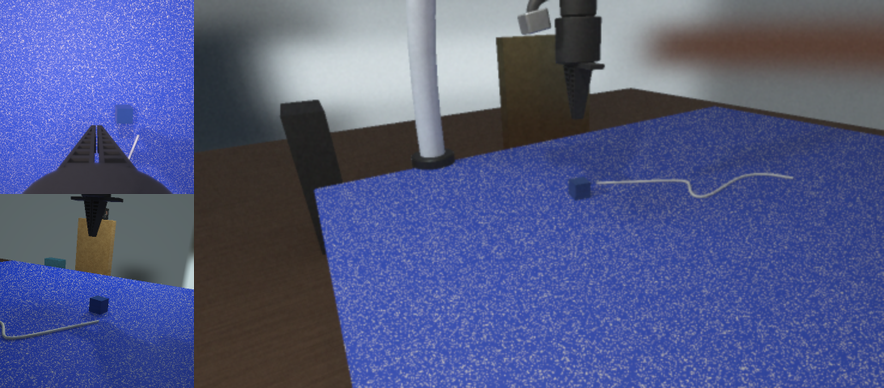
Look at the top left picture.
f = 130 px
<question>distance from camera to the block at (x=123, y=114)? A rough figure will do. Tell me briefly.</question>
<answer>Looks like 24 centimeters.</answer>
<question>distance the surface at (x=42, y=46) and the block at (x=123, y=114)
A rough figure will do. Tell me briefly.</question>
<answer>Approximately 19 centimeters.</answer>
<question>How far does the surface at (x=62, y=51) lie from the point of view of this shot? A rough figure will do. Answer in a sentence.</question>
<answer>I'd say 24 centimeters.</answer>
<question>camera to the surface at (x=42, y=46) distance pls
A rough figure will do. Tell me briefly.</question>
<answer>About 24 centimeters.</answer>
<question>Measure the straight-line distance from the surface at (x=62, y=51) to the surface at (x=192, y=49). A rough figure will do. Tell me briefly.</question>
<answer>Best guess: 23 centimeters.</answer>
